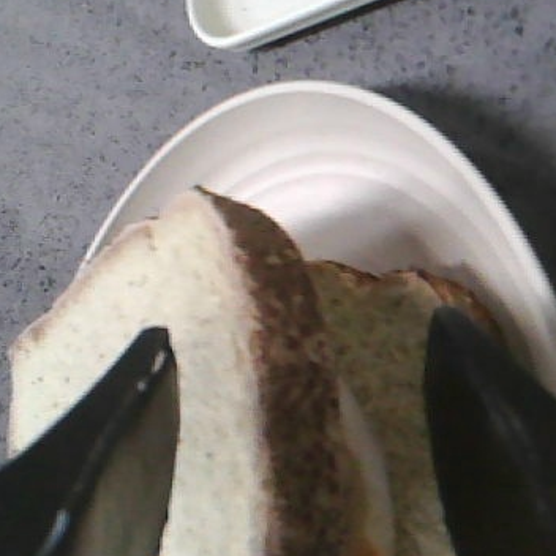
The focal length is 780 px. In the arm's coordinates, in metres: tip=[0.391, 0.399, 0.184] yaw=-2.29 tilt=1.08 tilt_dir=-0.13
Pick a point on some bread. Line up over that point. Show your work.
Bread: at (270, 485)
Going straight down, the gripper lands at: (533, 417)
Gap right in the picture ≈ -0.017 m
Gap up in the picture ≈ -0.014 m
Picture right, in the arm's axes = (cos(yaw), sin(yaw)) = (cos(-2.29), sin(-2.29)) = (-0.659, -0.752)
Picture up, in the arm's axes = (-sin(yaw), cos(yaw)) = (0.752, -0.659)
Move = gap right × picture right + gap up × picture up = -0.017 × (-0.659, -0.752) + (-0.014) × (0.752, -0.659) = (0.001, 0.022) m
New position = tip + move = (0.391, 0.399) + (0.001, 0.022) = (0.392, 0.421) m
Length of the move = √(0.001² + 0.022²) = 0.022 m
Lined up already (within 0.02 m)? 0.022 ≥ 0.02, so no
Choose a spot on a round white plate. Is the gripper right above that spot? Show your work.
Round white plate: at (357, 177)
Going straight down, the gripper lands at: (533, 417)
Gap right in the picture ≈ -0.033 m
Gap up in the picture ≈ 0.060 m
Picture right, in the arm's axes = (cos(yaw), sin(yaw)) = (cos(-2.29), sin(-2.29)) = (-0.659, -0.752)
Picture up, in the arm's axes = (-sin(yaw), cos(yaw)) = (0.752, -0.659)
Move = gap right × picture right + gap up × picture up = -0.033 × (-0.659, -0.752) + 0.060 × (0.752, -0.659) = (0.067, -0.015) m
New position = tip + move = (0.391, 0.399) + (0.067, -0.015) = (0.458, 0.384) m
Length of the move = √(0.067² + (-0.015)²) = 0.069 m
Lined up (within 0.02 m)? 0.069 ≥ 0.02, so no
